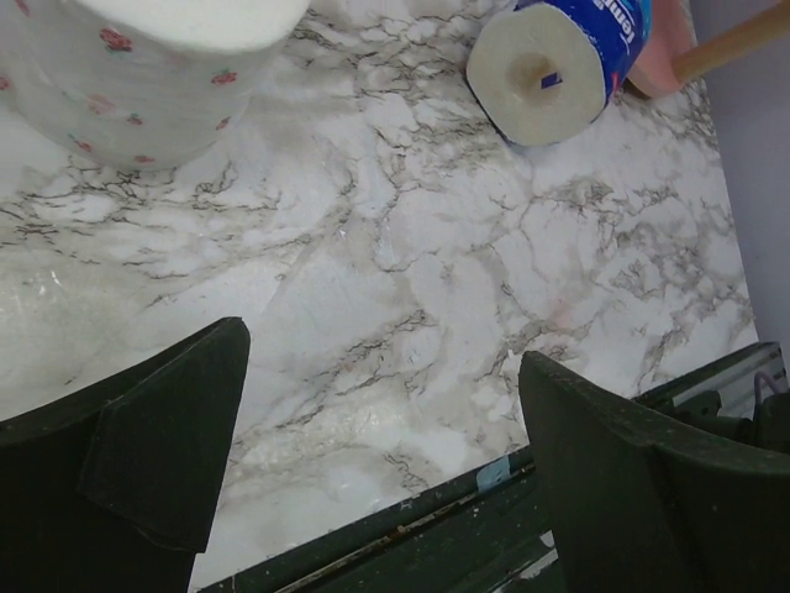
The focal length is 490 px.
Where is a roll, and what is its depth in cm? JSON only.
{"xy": [549, 61], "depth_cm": 33.8}
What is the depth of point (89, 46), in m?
0.153
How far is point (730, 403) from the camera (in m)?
0.586
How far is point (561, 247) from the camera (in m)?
0.434
